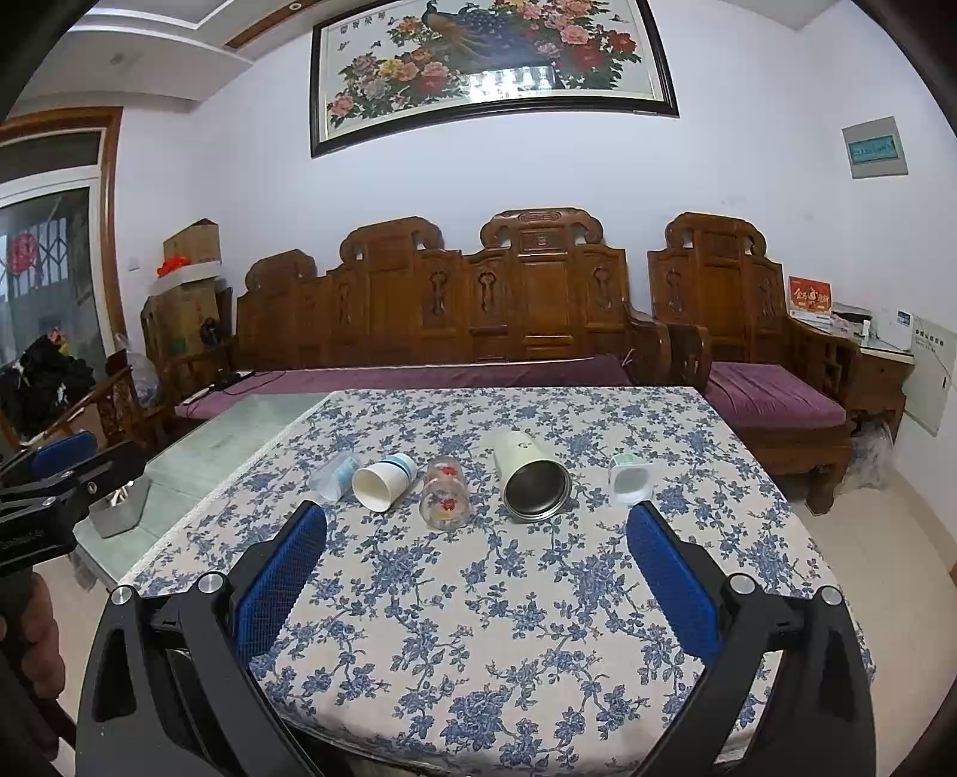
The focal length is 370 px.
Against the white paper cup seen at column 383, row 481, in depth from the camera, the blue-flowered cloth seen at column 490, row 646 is closer.
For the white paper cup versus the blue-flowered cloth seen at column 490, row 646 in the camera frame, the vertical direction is up.
